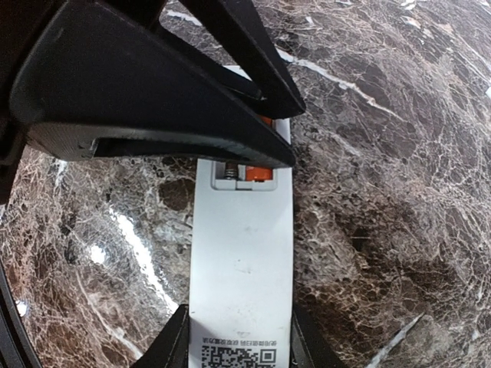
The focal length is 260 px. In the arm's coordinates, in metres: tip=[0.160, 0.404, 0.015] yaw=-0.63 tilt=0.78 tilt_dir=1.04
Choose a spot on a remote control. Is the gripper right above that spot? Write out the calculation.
Remote control: at (242, 261)
Spot straight below the gripper: (239, 318)
Gap right in the picture: about 0.003 m
Gap up in the picture: about 0.022 m
Picture right, in the arm's axes = (cos(yaw), sin(yaw)) = (cos(-0.63), sin(-0.63)) = (0.808, -0.589)
Picture up, in the arm's axes = (-sin(yaw), cos(yaw)) = (0.589, 0.808)
Move = gap right * picture right + gap up * picture up = 0.003 * (0.808, -0.589) + 0.022 * (0.589, 0.808) = (0.015, 0.016) m
New position = tip + move = (0.160, 0.404) + (0.015, 0.016) = (0.175, 0.420) m
Length of the move = sqrt(0.015^2 + 0.016^2) = 0.022 m
Lined up (within 0.02 m)? 0.022 >= 0.02, so no
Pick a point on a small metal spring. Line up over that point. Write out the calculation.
Small metal spring: at (229, 172)
Spot straight below the gripper: (239, 318)
Gap right in the picture: about -0.002 m
Gap up in the picture: about 0.054 m
Picture right, in the arm's axes = (cos(yaw), sin(yaw)) = (cos(-0.63), sin(-0.63)) = (0.808, -0.589)
Picture up, in the arm's axes = (-sin(yaw), cos(yaw)) = (0.589, 0.808)
Move = gap right * picture right + gap up * picture up = -0.002 * (0.808, -0.589) + 0.054 * (0.589, 0.808) = (0.030, 0.045) m
New position = tip + move = (0.160, 0.404) + (0.030, 0.045) = (0.190, 0.449) m
Length of the move = sqrt(0.030^2 + 0.045^2) = 0.054 m
Lined up already (within 0.02 m)? 0.054 >= 0.02, so no
